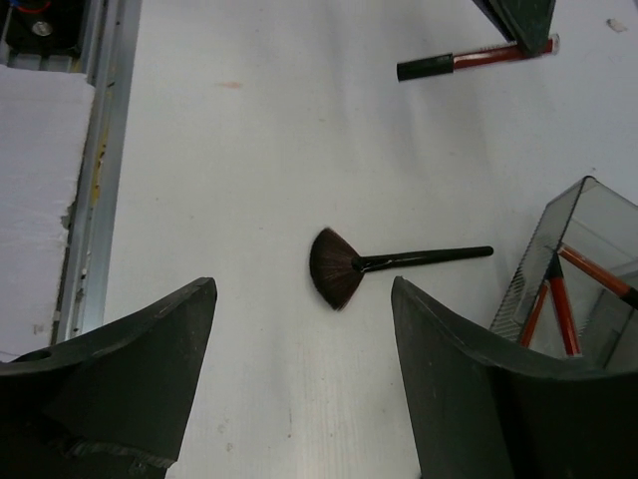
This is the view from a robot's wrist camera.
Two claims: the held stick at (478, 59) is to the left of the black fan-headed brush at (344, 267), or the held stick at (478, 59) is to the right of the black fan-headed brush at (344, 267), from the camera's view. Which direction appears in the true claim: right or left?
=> Right
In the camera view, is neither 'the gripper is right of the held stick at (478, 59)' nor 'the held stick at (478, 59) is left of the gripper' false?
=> No
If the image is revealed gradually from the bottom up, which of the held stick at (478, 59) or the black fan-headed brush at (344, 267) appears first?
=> The black fan-headed brush
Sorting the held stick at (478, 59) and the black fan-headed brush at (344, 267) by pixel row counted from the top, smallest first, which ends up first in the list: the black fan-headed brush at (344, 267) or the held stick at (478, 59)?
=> The held stick
